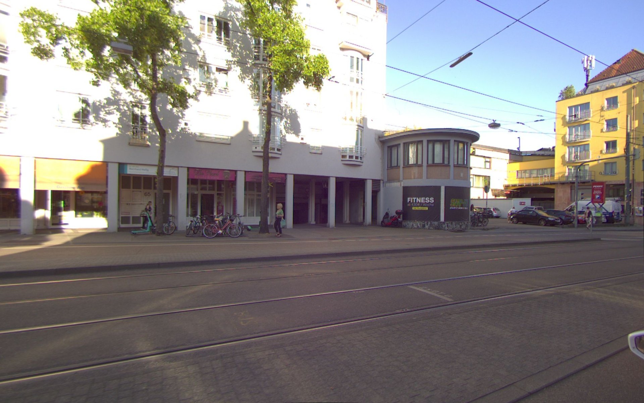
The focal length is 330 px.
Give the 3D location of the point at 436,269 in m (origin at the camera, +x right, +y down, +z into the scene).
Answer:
(2.77, 1.55, 8.13)

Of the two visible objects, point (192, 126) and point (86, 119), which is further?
point (192, 126)

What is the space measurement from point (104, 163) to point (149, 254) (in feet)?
44.3

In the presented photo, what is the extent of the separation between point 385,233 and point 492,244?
19.9 feet

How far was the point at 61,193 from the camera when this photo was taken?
21148 millimetres

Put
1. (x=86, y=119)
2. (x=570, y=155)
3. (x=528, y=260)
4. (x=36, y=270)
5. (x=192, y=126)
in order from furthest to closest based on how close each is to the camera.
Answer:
(x=570, y=155), (x=192, y=126), (x=86, y=119), (x=528, y=260), (x=36, y=270)

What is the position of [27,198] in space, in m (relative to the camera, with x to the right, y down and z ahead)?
(-13.69, -0.24, 15.20)

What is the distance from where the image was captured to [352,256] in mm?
9889

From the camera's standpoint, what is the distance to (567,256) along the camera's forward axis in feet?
34.6

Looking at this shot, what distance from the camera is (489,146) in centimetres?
5392

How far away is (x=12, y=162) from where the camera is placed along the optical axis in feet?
49.1

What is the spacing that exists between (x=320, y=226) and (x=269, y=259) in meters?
12.3

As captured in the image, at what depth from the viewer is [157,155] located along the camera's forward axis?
14818 mm

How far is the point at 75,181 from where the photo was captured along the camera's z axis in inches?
636

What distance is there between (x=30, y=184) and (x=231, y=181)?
10.4m

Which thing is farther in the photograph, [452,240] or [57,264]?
[452,240]

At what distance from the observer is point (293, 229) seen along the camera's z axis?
757 inches

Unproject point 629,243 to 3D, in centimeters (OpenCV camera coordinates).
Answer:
(1349, 169, 1460)

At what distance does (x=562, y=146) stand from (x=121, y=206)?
5456cm

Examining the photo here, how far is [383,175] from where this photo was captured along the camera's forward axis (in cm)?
2571

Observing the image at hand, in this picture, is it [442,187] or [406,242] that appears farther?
[442,187]

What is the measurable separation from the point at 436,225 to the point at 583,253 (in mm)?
11500

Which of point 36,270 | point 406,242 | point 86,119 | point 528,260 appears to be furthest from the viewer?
point 86,119
